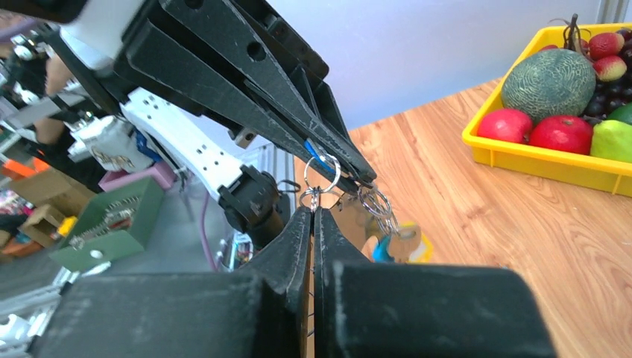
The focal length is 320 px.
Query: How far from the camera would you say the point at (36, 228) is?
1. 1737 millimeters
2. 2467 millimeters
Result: 2
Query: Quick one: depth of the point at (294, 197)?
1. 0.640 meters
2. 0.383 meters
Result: 1
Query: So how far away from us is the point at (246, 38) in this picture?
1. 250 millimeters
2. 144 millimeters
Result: 2
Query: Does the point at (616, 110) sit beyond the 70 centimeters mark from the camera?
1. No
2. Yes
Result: 1
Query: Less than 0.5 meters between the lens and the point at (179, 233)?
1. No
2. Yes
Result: 1
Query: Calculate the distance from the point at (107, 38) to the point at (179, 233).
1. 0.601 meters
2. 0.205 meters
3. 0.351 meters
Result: 1
